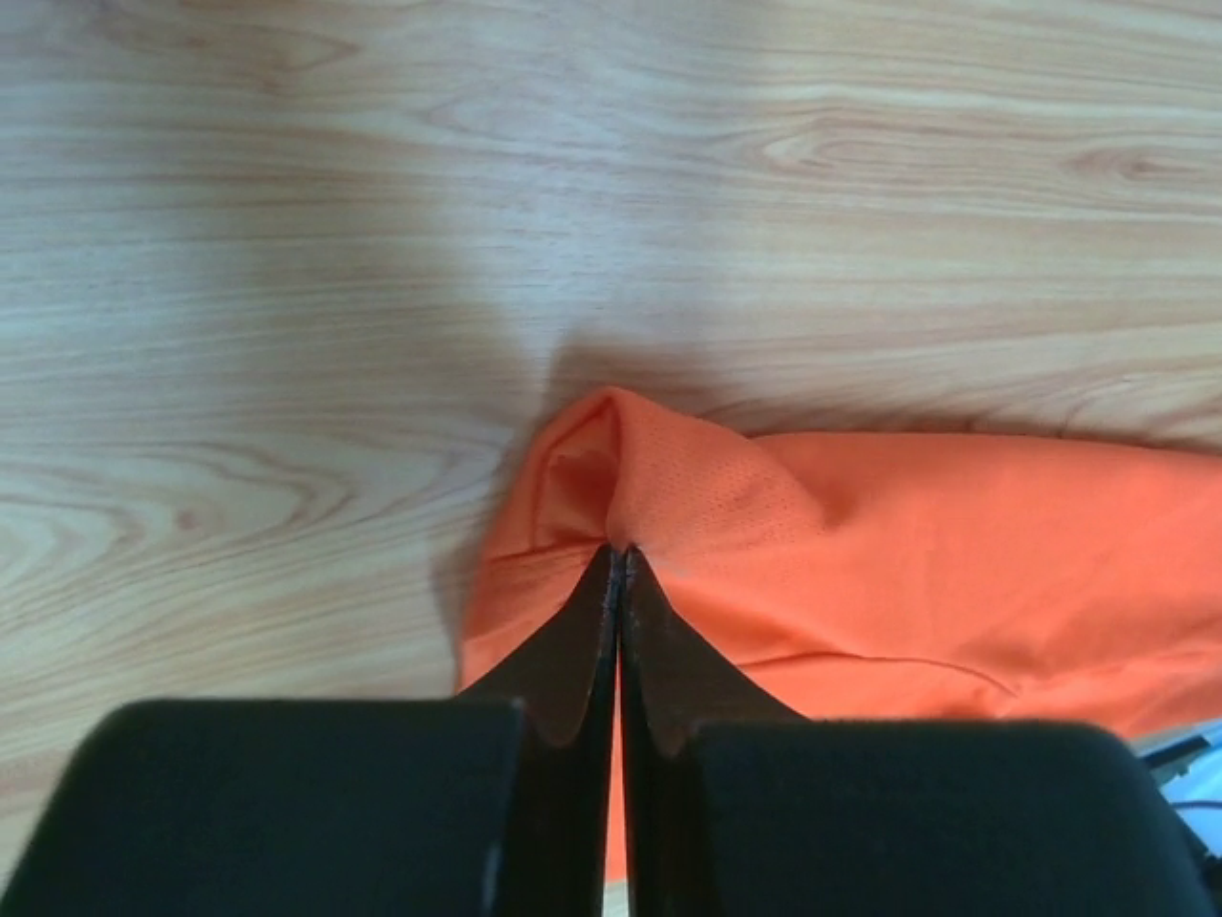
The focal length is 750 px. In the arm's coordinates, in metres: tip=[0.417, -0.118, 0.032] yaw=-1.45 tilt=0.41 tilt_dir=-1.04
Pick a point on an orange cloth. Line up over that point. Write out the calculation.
Orange cloth: pixel (881, 574)
Spot straight below the gripper: (603, 536)
Offset right in the picture: about 0.080 m
Offset up in the picture: about -0.043 m
Picture right, in the arm's axes = (cos(yaw), sin(yaw)) = (cos(-1.45), sin(-1.45)) = (0.121, -0.993)
Picture up, in the arm's axes = (-sin(yaw), cos(yaw)) = (0.993, 0.121)
Move = offset right * picture right + offset up * picture up = 0.080 * (0.121, -0.993) + (-0.043) * (0.993, 0.121) = (-0.033, -0.085) m
Target = tip + move = (0.417, -0.118) + (-0.033, -0.085) = (0.384, -0.203) m
Length of the move = sqrt((-0.033)^2 + (-0.085)^2) = 0.091 m
Already lined up (within 0.02 m)? 0.091 >= 0.02, so no
